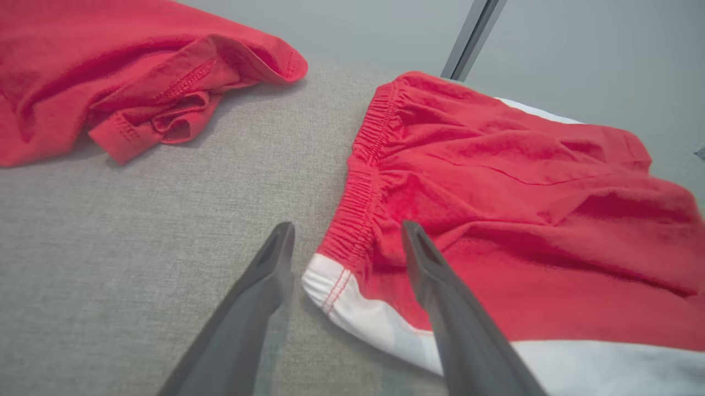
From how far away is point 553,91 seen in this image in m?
0.70

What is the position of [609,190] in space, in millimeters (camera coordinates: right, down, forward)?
(160, 0, 163)

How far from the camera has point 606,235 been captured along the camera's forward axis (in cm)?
16.0

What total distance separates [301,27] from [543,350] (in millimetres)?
614

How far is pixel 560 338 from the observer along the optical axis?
4.88 inches

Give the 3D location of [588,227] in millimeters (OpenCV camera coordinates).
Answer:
(143, 23, 160)

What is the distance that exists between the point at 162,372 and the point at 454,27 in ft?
2.27

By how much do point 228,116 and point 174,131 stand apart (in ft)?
0.12

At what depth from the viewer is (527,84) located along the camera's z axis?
681mm

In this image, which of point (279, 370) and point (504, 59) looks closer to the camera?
point (279, 370)

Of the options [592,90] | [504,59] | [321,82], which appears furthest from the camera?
[592,90]

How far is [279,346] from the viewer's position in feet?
0.36

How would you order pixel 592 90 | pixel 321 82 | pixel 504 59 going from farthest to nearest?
1. pixel 592 90
2. pixel 504 59
3. pixel 321 82

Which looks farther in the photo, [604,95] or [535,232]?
[604,95]

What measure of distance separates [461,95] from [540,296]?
169 mm

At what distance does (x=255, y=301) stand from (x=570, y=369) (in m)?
0.14

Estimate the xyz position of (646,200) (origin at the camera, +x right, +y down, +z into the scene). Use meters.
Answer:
(0.186, 0.006, 0.162)

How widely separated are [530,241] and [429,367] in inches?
3.35

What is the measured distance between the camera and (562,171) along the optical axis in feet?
0.62

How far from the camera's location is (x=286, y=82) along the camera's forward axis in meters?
0.22

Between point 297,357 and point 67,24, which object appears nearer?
point 297,357

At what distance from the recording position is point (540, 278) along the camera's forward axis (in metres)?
0.14

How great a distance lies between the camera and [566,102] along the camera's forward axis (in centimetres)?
72.1
